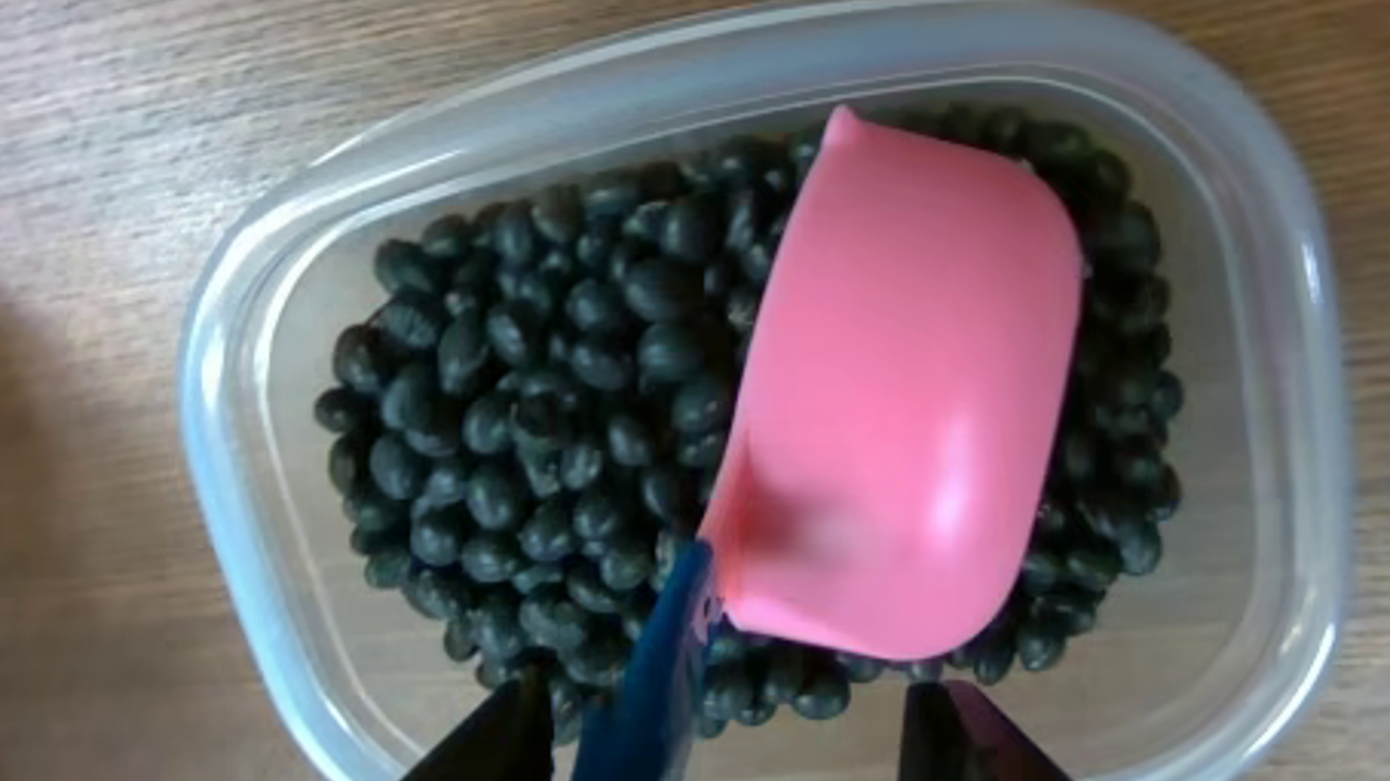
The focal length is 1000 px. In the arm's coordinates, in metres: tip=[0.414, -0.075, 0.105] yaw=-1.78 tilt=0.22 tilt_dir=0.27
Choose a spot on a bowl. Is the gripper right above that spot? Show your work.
Bowl: pixel (1192, 139)
Where the gripper would land: (766, 592)
Offset right in the image ≈ 0.051 m
Offset up in the image ≈ 0.055 m
Image right, in the arm's axes = (cos(yaw), sin(yaw)) = (cos(-1.78), sin(-1.78)) = (-0.208, -0.978)
Image up, in the arm's axes = (-sin(yaw), cos(yaw)) = (0.978, -0.208)
Move = offset right · image right + offset up · image up = 0.051 · (-0.208, -0.978) + 0.055 · (0.978, -0.208) = (0.043, -0.061) m
New position = tip + move = (0.414, -0.075) + (0.043, -0.061) = (0.457, -0.136) m
Distance to move = √(0.043² + (-0.061)²) = 0.075 m
Lined up (within 0.02 m)? 0.075 ≥ 0.02, so no
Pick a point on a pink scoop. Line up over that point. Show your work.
Pink scoop: pixel (871, 506)
Where the gripper would land: (766, 592)
Offset right in the image ≈ 0.012 m
Offset up in the image ≈ 0.012 m
Image right, in the arm's axes = (cos(yaw), sin(yaw)) = (cos(-1.78), sin(-1.78)) = (-0.208, -0.978)
Image up, in the arm's axes = (-sin(yaw), cos(yaw)) = (0.978, -0.208)
Move = offset right · image right + offset up · image up = 0.012 · (-0.208, -0.978) + 0.012 · (0.978, -0.208) = (0.009, -0.014) m
New position = tip + move = (0.414, -0.075) + (0.009, -0.014) = (0.423, -0.089) m
Distance to move = √(0.009² + (-0.014)²) = 0.017 m
Lined up before the move (within 0.02 m)? 0.017 < 0.02, so yes
